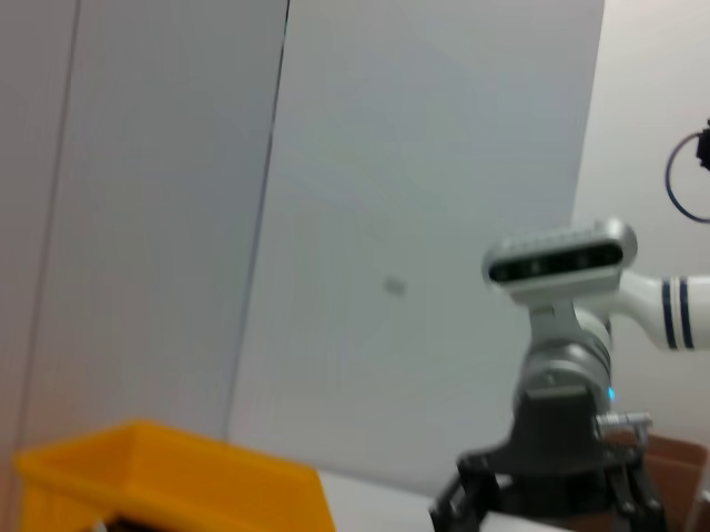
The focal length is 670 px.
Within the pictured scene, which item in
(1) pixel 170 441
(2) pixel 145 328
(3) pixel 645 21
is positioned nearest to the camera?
(1) pixel 170 441

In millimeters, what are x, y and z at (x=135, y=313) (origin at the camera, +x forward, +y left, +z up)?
(657, 205, -43)

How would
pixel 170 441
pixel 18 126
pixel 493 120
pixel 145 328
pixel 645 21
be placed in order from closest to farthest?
1. pixel 18 126
2. pixel 170 441
3. pixel 145 328
4. pixel 493 120
5. pixel 645 21

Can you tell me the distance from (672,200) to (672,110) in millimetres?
259

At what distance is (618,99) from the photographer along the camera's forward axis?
1.987 metres

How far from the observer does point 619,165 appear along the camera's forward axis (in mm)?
2003

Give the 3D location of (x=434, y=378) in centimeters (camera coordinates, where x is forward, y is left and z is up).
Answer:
(86.5, -11.1, -14.0)

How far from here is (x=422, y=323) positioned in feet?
2.834

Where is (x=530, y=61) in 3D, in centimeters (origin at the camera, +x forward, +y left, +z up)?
(80.9, -21.7, 24.7)

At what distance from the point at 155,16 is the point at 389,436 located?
0.568 metres

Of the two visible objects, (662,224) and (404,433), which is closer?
(404,433)

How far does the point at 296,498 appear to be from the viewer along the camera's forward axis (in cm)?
56.3

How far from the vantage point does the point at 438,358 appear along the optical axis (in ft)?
2.829

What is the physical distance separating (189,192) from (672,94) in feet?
5.619

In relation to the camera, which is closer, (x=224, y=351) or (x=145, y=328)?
(x=145, y=328)

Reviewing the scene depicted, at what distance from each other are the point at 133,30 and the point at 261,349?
1.499ft

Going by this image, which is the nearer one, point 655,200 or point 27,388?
point 27,388

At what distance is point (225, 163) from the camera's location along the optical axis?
779mm

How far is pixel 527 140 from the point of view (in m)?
0.818

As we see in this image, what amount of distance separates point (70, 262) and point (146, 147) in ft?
0.446

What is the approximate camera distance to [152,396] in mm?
719

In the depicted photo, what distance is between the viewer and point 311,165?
87.5 centimetres

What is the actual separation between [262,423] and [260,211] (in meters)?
0.288
